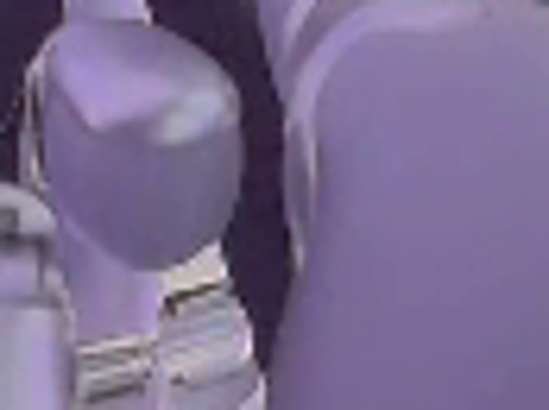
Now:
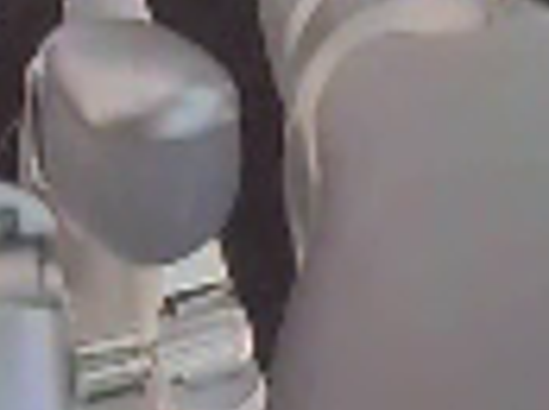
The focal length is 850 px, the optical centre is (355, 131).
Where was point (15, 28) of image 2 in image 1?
out of view
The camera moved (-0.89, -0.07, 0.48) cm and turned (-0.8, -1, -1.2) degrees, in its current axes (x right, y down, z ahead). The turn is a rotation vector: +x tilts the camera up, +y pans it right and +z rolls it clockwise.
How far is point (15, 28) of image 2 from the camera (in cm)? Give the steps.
In image 1: out of view, so can't triangulate
Depth by eye ≈ 75.7 cm
